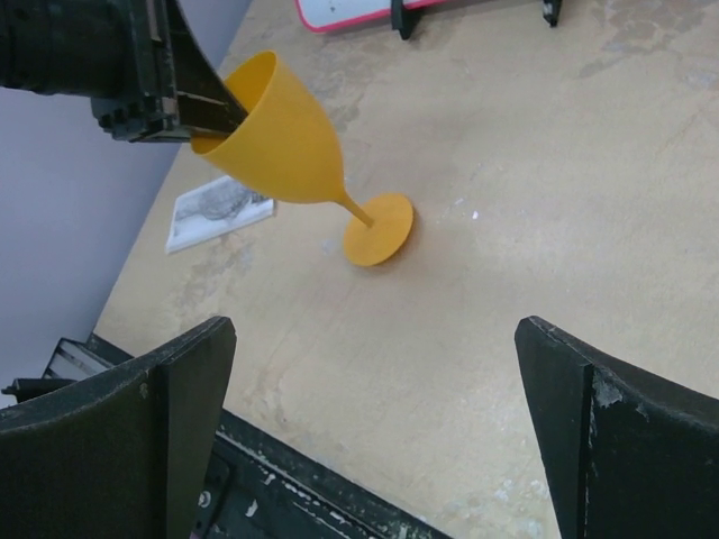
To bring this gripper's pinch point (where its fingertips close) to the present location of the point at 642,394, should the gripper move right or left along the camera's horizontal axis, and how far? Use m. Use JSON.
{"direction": "right", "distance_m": 0.045}

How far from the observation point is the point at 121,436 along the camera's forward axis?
0.283 ft

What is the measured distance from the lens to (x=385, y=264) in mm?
429

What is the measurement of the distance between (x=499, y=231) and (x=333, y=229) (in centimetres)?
16.8

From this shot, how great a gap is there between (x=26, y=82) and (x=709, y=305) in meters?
0.41

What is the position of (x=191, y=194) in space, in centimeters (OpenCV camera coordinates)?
(-21.5, -9.6, 63.5)

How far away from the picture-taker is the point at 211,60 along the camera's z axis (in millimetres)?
751

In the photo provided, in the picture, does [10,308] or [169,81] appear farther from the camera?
[10,308]

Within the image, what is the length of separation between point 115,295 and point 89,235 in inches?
3.61

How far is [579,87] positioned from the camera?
386mm

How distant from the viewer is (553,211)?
360 millimetres

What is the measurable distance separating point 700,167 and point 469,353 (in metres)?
0.20

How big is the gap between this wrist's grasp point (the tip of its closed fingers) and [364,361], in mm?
262

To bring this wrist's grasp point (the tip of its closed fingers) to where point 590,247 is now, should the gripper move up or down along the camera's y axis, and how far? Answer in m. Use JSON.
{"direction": "up", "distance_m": 0.033}

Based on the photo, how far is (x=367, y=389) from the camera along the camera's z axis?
1.291 feet

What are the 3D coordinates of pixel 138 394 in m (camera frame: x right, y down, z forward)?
(-0.041, 0.024, 0.093)

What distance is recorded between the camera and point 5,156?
1.911 ft

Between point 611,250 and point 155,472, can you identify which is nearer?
point 155,472

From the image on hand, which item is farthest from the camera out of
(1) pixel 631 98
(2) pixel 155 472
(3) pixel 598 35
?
(3) pixel 598 35

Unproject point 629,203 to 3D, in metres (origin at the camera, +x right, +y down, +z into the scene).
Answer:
(0.188, -0.046, 0.331)

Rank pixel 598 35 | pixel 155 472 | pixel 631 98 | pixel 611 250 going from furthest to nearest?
pixel 598 35 → pixel 631 98 → pixel 611 250 → pixel 155 472

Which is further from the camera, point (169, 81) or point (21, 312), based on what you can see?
point (21, 312)

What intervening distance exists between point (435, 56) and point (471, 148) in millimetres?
129

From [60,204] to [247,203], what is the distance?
0.26 meters

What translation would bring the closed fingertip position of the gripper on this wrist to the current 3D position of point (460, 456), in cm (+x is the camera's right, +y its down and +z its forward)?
(6.5, 11.3, 18.5)

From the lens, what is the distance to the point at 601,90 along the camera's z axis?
37.4cm

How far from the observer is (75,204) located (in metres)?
0.65
